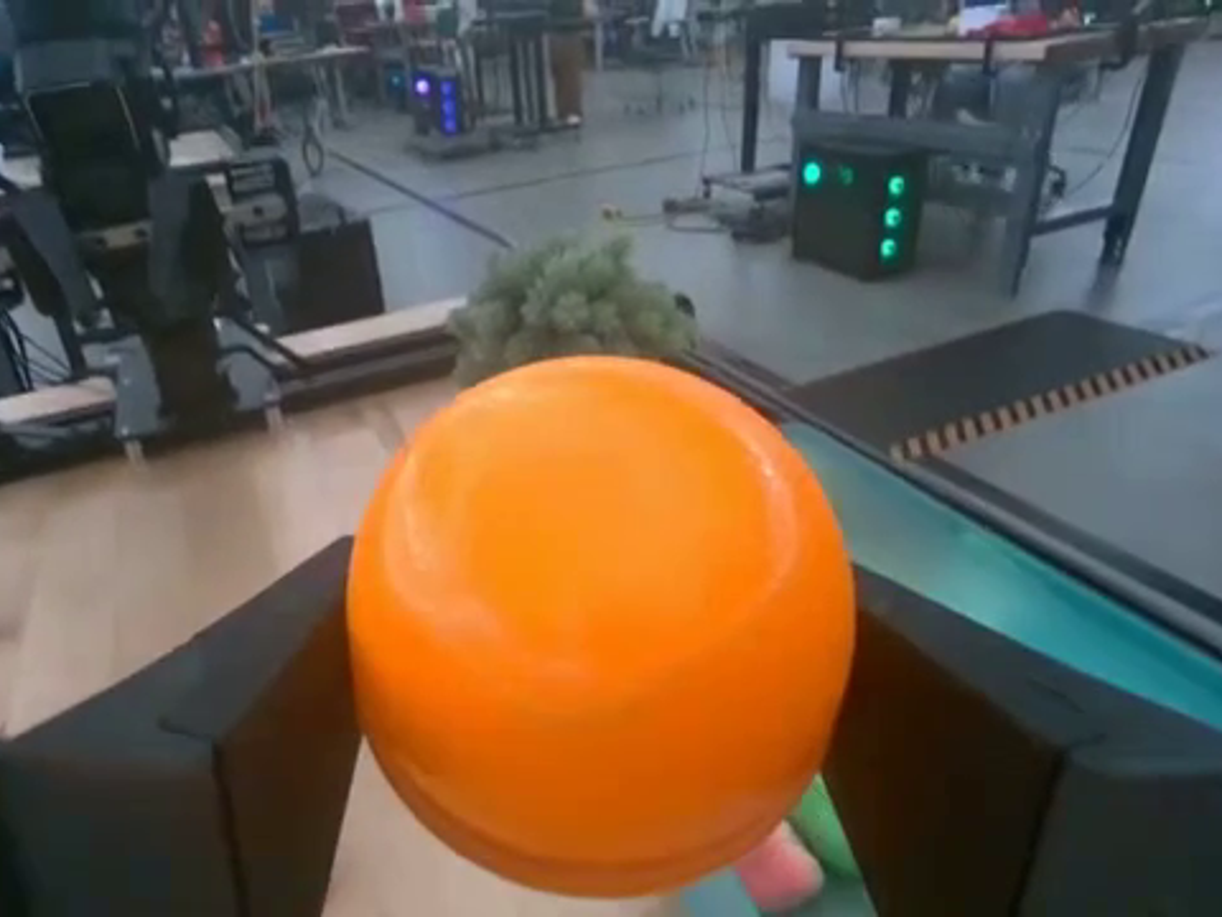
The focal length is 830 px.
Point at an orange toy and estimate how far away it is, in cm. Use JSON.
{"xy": [602, 576], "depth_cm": 7.8}
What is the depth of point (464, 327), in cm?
51.0
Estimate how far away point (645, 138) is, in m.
5.639
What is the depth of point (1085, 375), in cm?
257.5
